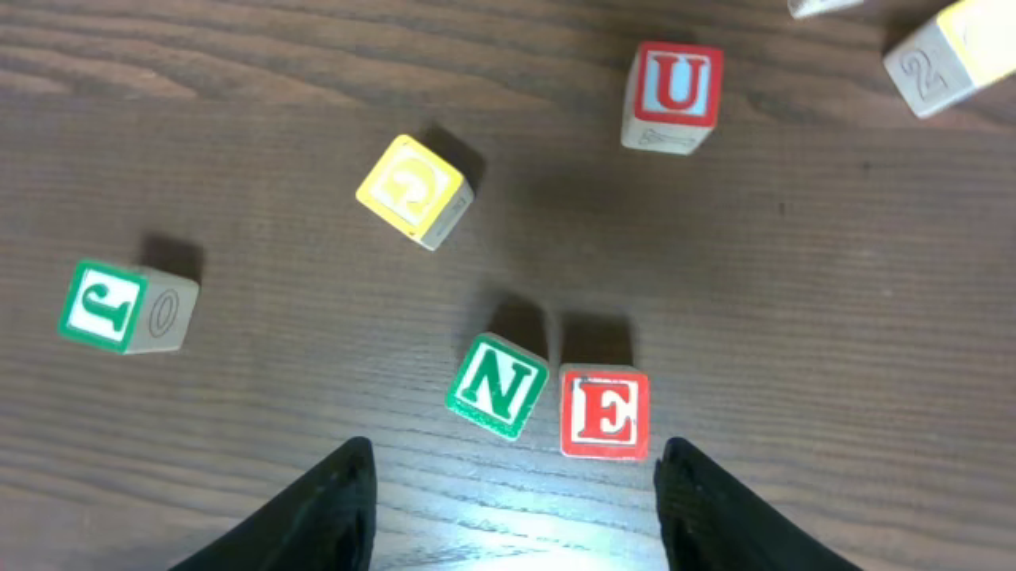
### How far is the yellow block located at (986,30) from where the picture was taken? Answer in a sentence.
The distance from the camera to the yellow block located at (986,30) comes out to 0.178 m.

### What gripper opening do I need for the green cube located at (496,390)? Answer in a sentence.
The physical width of the green cube located at (496,390) comes out to 0.029 m.

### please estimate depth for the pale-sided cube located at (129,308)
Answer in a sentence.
Seen from the camera, the pale-sided cube located at (129,308) lies at a depth of 0.193 m.

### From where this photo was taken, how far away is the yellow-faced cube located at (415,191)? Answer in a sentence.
In camera coordinates, the yellow-faced cube located at (415,191) has a depth of 0.189 m.

